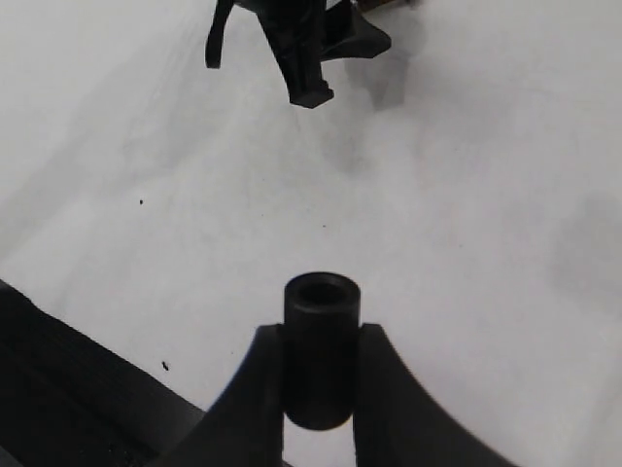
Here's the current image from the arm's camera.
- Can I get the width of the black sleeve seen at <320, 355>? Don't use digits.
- Sixteen millimetres
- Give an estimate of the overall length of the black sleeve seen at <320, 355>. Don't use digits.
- Thirty-five millimetres
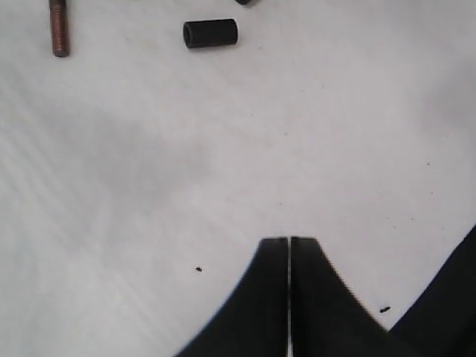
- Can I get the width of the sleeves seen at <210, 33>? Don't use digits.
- Eighteen millimetres
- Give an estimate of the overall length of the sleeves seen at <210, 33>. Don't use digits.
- Thirty-six millimetres
